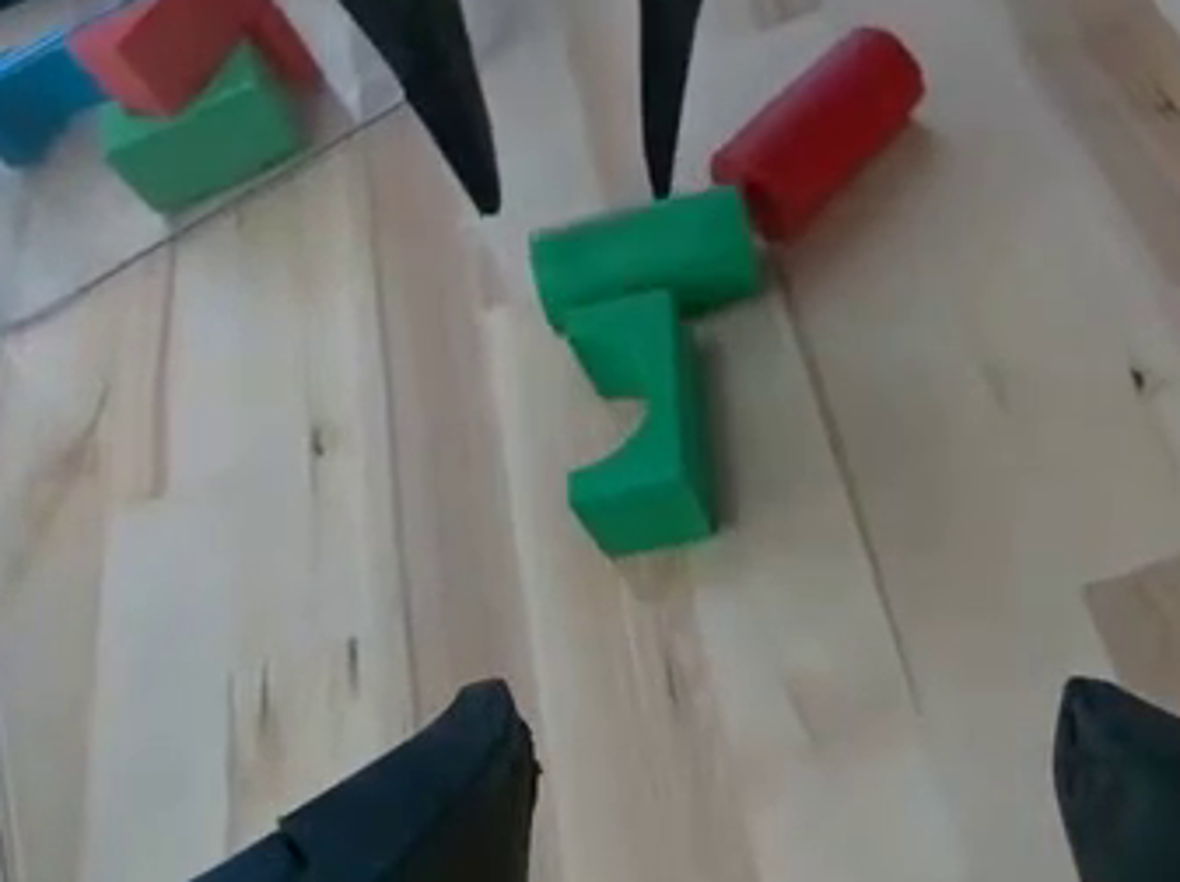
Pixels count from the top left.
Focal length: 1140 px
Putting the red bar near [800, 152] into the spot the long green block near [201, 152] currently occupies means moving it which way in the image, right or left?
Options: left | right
left
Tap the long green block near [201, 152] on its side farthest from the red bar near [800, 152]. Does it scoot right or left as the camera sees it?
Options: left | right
right
